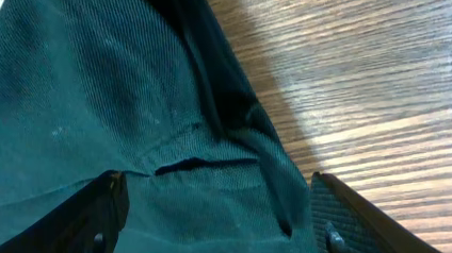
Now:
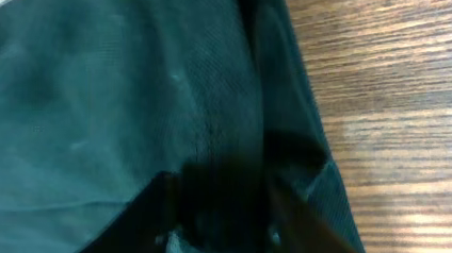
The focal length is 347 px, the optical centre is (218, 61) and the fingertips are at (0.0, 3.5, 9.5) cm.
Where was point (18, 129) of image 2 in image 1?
[3, 126]
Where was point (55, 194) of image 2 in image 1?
[49, 179]
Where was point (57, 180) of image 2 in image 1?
[47, 166]
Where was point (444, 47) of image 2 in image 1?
[331, 32]
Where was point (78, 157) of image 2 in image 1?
[60, 142]
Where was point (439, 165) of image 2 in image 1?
[342, 118]
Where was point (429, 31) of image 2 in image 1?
[318, 21]
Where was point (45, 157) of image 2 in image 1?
[32, 148]
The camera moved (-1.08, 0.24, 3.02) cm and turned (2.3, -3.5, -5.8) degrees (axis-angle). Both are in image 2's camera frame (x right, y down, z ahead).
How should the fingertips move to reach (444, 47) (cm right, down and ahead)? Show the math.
Match in image 1: (331, 32)
Lens distortion: small
With the camera's turn undone = (331, 32) rotated by (-2.3, 3.5, 5.8) degrees = (356, 58)
Disparity in x = 356 - 444 = -88 px
Pixels from centre = 356 - 218 = 138 px
Depth = (focal length * move right - pixels from centre * move ahead) / disparity = (347 * (-1.08) - 138 * 3.02) / (-88) = (-374.76 - 416.76) / (-88) = -791.52 / (-88) = 9.0 cm
Right of the camera = (x - centre x) * depth / focal length = (444 - 218) * 9.0 / 347 = 5.9 cm
Down from the camera = (y - centre y) * depth / focal length = (47 - 61) * 9.0 / 347 = -0.4 cm
From the fingertips = (right, down, depth) - fingertips = (5.9, -0.4, 9.0) - (0.0, 3.5, 9.5) = (5.9, -3.9, -0.5) cm
Is that point where the fingertips would close? no
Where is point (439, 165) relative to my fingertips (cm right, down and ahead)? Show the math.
Match in image 1: (342, 118)
Lens distortion: small
With the camera's turn undone = (342, 118) rotated by (-2.3, 3.5, 5.8) degrees = (360, 148)
Disparity in x = 360 - 439 = -79 px
Pixels from centre = 360 - 218 = 142 px
Depth = (focal length * move right - pixels from centre * move ahead) / disparity = (347 * (-1.08) - 142 * 3.02) / (-79) = (-374.76 - 428.84) / (-79) = -803.6 / (-79) = 10.2 cm
Right of the camera = (x - centre x) * depth / focal length = (439 - 218) * 10.2 / 347 = 6.5 cm
Down from the camera = (y - centre y) * depth / focal length = (165 - 61) * 10.2 / 347 = 3.1 cm
From the fingertips = (right, down, depth) - fingertips = (6.5, 3.1, 10.2) - (0.0, 3.5, 9.5) = (6.5, -0.4, 0.7) cm
Is that point where the fingertips would close? no
